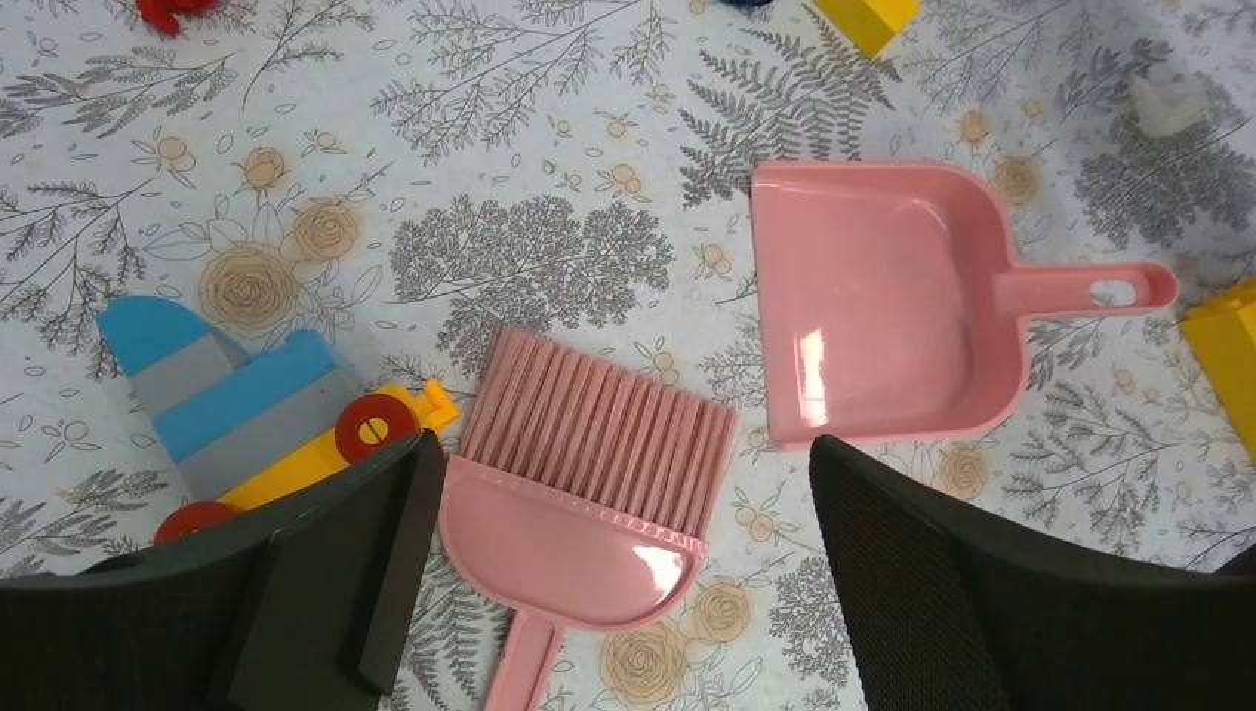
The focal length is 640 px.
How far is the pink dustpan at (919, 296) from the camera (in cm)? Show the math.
Physical span ≈ 20.6 cm
Edge pixels: (760, 306), (1174, 282)
Span in pixels = sqrt((1174 - 760)^2 + (306 - 282)^2) = 415 px
Depth = focal length * physical span / span in pixels = 640 * 20.6 / 415 = 31.8 cm
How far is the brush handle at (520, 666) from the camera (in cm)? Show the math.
Physical span ≈ 2.1 cm
Edge pixels: (501, 660), (547, 675)
Span in pixels = sqrt((547 - 501)^2 + (675 - 660)^2) = 48 px
Depth = focal length * physical span / span in pixels = 640 * 2.1 / 48 = 28.0 cm
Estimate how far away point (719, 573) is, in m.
0.294
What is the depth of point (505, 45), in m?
0.317
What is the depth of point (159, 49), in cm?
28.4
